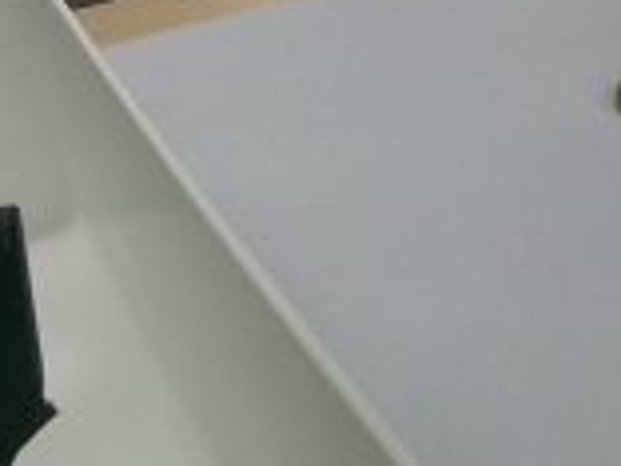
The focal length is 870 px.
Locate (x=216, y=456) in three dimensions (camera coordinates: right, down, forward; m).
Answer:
(-0.023, 0.058, 0.232)

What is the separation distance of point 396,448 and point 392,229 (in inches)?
7.67

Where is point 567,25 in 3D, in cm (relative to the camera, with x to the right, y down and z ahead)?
(14.3, -11.4, 46.1)

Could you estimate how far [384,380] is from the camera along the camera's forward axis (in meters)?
0.27

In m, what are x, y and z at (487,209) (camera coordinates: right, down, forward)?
(0.070, -0.009, 0.334)

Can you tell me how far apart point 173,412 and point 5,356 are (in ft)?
0.56

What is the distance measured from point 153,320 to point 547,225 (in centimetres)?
15.6

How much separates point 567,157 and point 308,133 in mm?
113

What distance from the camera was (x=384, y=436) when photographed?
0.447ft

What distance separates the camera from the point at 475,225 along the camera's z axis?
1.072ft

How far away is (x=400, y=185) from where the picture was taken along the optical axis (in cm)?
34.8

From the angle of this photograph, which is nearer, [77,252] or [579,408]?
[579,408]

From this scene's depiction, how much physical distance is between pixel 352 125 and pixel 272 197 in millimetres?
62

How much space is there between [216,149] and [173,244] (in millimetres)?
165

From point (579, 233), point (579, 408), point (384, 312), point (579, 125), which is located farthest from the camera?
point (579, 125)

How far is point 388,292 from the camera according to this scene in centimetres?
29.8

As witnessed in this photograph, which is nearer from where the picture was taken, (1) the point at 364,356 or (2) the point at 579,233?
(1) the point at 364,356

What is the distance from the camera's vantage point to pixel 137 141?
213 millimetres

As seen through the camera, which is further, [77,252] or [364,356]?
[77,252]

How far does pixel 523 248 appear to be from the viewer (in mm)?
315

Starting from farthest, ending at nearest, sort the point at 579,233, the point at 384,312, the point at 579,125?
1. the point at 579,125
2. the point at 579,233
3. the point at 384,312

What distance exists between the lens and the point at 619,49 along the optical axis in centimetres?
43.7

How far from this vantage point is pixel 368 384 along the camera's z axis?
26.7 centimetres
